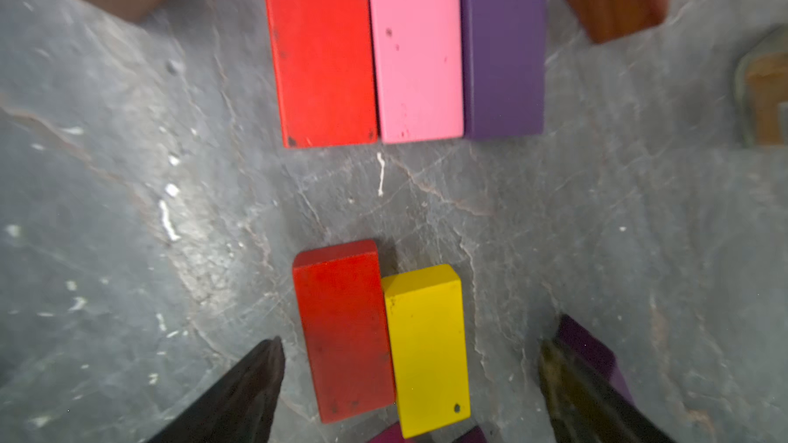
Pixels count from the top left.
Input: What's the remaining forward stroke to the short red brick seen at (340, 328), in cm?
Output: About 1.1 cm.
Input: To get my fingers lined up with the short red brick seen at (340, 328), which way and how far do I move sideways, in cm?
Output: 2.7 cm to the left.
